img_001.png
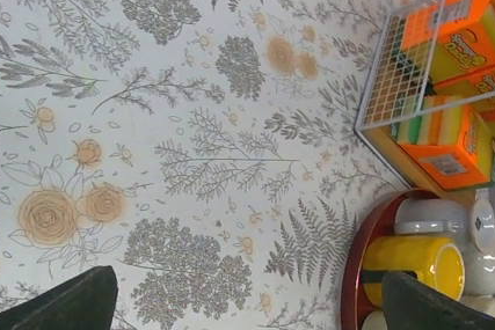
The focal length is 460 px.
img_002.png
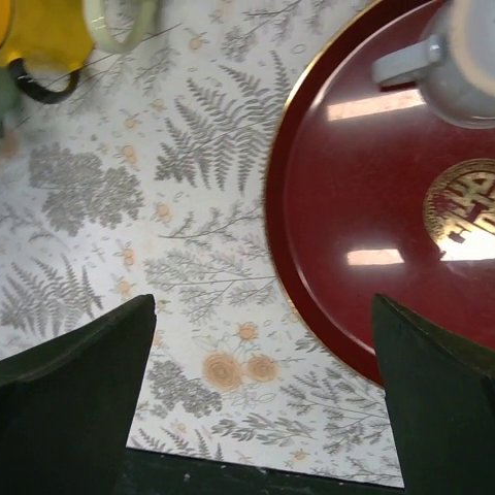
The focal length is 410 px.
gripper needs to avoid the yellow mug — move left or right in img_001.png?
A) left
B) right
A)
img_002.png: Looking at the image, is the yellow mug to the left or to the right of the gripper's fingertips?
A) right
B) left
B)
